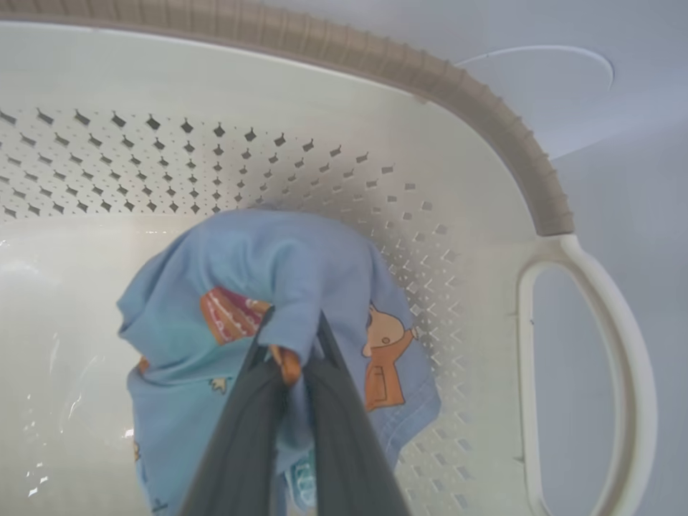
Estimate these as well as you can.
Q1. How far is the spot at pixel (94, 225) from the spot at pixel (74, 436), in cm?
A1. Just about 11.2 cm.

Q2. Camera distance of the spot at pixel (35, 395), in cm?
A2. Estimated at 16.3 cm.

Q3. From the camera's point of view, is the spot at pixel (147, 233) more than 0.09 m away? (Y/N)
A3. Y

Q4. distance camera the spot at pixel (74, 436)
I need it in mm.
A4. Its depth is about 170 mm.

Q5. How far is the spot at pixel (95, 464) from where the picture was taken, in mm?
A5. Roughly 172 mm from the viewpoint.

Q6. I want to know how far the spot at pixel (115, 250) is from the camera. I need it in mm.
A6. About 171 mm.

